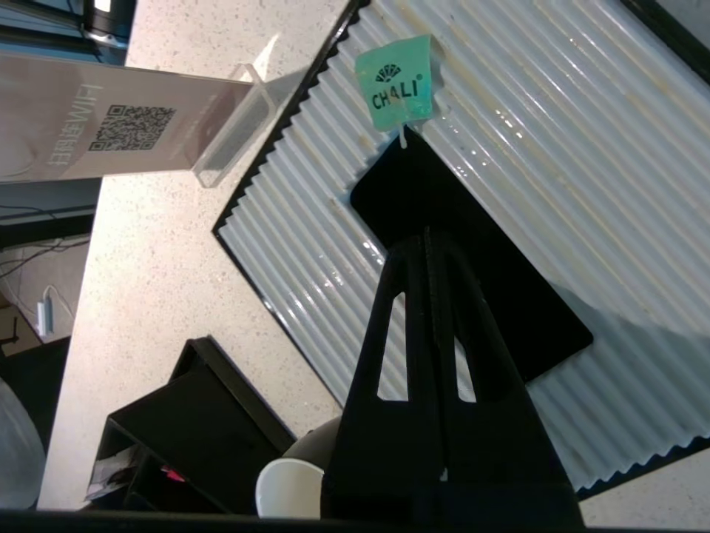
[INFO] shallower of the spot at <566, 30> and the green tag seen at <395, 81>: spot at <566, 30>
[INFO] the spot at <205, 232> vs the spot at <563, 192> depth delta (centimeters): 31.2
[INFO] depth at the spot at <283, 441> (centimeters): 40.7
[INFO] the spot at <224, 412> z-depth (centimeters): 40.2
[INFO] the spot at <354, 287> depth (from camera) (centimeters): 14.1
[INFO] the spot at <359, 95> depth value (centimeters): 12.6
